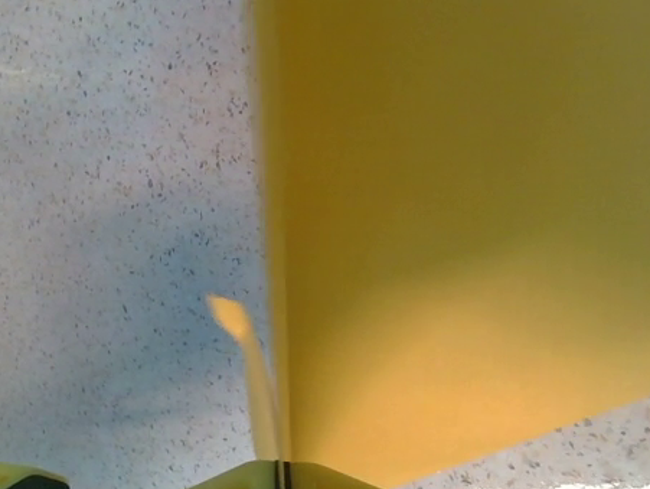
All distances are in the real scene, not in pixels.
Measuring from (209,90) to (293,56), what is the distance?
53mm

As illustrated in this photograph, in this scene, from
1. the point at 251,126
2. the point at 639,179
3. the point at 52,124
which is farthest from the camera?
the point at 52,124

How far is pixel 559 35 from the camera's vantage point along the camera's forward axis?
18.5 cm

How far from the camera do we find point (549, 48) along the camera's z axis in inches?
7.35

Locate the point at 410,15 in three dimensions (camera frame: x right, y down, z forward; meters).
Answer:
(0.030, -0.081, 0.208)

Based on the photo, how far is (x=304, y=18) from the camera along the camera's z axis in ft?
0.75

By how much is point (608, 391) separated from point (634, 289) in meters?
0.04

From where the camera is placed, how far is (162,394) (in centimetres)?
33.4

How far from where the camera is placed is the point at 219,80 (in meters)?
0.26

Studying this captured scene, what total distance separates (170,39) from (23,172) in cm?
17.8

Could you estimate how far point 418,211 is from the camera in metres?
0.22

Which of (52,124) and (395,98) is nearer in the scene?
(395,98)

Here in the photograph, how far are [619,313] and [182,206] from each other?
0.20 meters

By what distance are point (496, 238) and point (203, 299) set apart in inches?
6.23

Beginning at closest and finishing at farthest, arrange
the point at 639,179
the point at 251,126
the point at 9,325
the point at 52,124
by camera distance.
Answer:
the point at 639,179
the point at 251,126
the point at 52,124
the point at 9,325

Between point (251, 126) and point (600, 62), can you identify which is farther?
point (251, 126)

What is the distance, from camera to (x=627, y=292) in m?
0.19

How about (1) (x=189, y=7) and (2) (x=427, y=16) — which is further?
(1) (x=189, y=7)

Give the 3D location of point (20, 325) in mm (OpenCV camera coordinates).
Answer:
(-244, 64, 429)

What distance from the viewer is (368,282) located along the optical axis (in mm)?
232

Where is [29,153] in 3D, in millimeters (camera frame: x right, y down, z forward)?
(-203, -63, 374)

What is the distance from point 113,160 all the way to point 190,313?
0.10m

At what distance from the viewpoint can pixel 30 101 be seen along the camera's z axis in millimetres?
361
